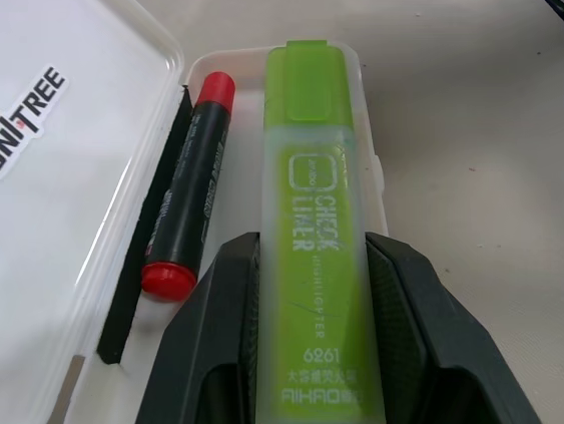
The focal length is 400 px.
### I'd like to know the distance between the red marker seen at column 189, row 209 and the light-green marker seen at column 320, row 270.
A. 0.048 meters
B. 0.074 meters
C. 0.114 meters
B

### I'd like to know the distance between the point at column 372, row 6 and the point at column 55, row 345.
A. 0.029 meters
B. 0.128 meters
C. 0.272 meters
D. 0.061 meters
C

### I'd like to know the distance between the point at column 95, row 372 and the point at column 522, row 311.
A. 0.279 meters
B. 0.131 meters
B

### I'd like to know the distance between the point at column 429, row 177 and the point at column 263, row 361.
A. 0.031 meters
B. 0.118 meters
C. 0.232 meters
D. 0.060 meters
B

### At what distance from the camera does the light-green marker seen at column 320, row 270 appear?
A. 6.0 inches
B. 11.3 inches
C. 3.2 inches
C

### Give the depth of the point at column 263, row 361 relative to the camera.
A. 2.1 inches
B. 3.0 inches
B

